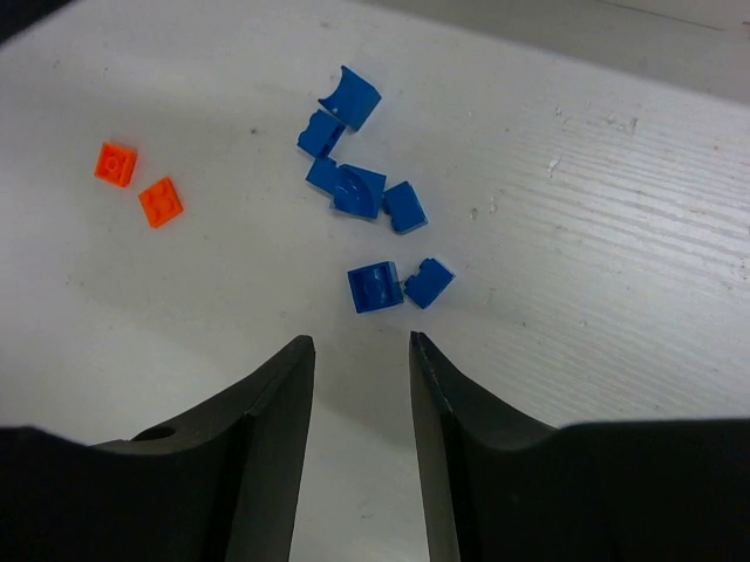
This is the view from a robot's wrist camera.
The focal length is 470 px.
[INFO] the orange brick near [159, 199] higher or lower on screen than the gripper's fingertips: higher
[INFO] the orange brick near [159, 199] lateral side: left
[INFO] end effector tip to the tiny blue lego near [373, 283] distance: 25mm
